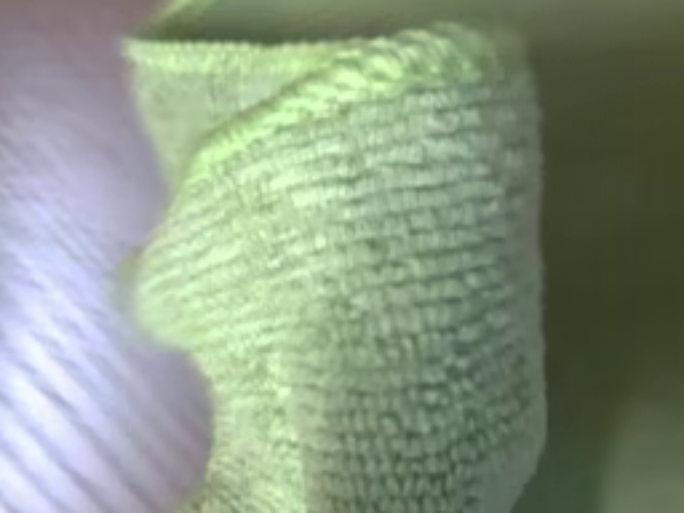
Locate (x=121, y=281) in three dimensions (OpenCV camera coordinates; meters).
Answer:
(-0.042, 0.005, 0.168)

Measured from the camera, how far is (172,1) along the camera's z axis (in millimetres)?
159

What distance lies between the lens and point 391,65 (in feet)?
0.347

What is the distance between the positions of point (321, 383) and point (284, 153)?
30mm

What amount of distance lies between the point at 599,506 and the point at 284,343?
0.085 metres

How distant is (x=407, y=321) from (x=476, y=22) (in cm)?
7.4

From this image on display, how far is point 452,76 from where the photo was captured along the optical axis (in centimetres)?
10.5

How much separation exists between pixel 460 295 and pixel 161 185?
0.080 metres

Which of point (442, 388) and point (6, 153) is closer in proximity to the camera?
point (442, 388)

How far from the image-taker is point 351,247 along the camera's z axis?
0.104m

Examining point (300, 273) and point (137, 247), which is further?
point (137, 247)

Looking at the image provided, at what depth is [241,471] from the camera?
15.7 centimetres

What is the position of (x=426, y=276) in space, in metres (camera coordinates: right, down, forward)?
(0.010, 0.002, 0.102)

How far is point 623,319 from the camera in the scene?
16.1 cm

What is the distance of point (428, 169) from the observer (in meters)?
0.104

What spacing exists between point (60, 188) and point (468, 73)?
92mm

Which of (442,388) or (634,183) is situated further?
(634,183)

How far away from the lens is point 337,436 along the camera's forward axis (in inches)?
3.84

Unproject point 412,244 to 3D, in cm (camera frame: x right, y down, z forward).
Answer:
(0.9, -0.1, 10.3)

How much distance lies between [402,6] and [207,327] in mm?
66

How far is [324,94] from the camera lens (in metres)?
0.108
